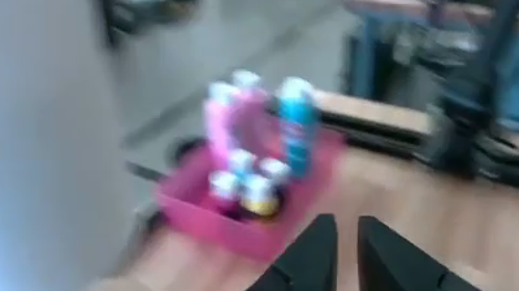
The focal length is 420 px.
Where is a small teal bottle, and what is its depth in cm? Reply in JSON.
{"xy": [298, 108], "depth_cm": 62.1}
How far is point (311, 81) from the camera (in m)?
3.121
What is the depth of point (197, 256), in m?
0.562
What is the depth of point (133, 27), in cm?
400.6
